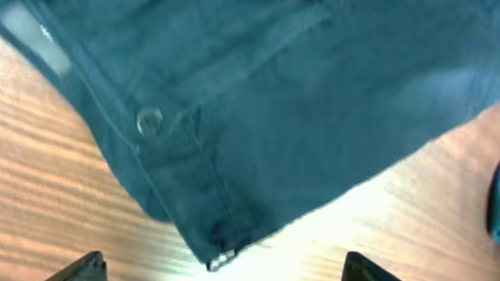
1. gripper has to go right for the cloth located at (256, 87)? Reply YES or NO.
YES
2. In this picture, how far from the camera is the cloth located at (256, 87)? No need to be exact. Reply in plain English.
Estimated at 23 cm.
